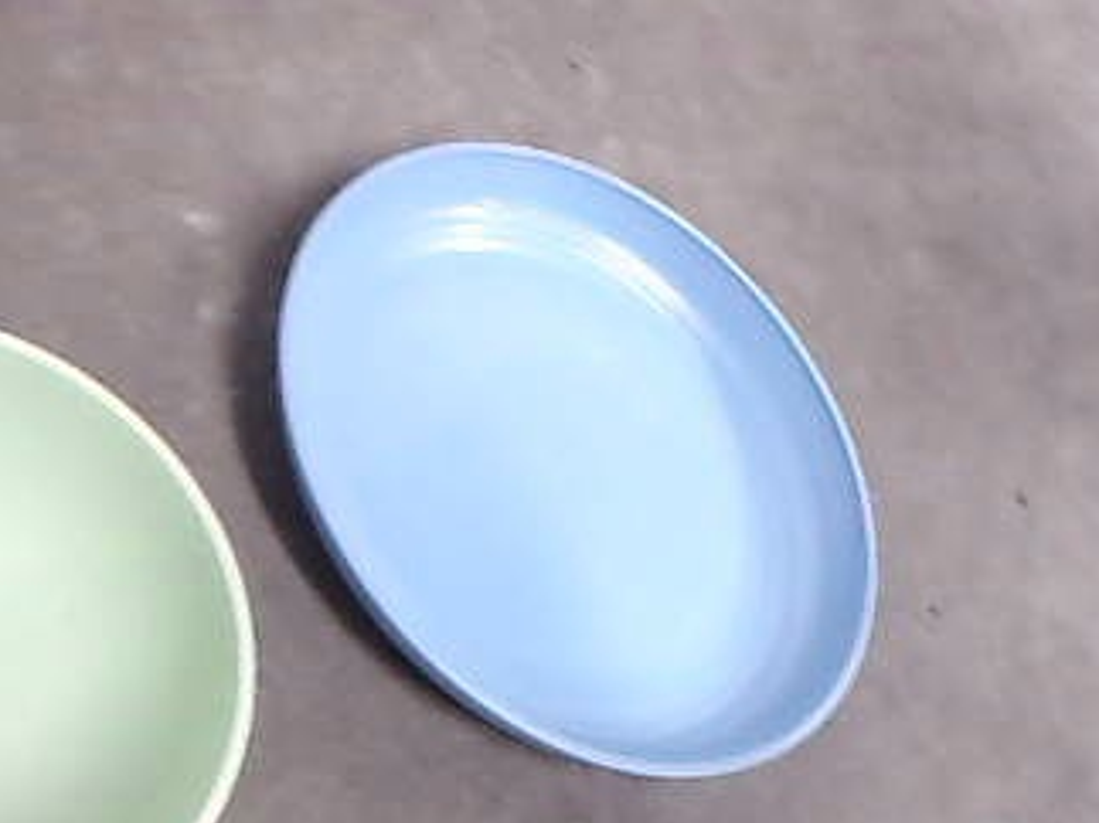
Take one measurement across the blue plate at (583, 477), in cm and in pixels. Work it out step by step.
Real size ≈ 19.8 cm
Opposite edges: (323, 210), (828, 715)
Size in pixels = sqrt((828 - 323)^2 + (715 - 210)^2) = 714 px
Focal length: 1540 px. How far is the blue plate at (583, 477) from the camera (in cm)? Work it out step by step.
Depth = focal length * real size / size in pixels = 1540 * 19.8 / 714 = 42.7 cm
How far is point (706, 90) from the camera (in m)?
0.578
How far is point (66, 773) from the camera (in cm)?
32.3
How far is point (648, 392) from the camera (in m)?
0.479
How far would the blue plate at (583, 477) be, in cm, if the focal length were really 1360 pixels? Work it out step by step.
Depth = focal length * real size / size in pixels = 1360 * 19.8 / 714 = 37.7 cm
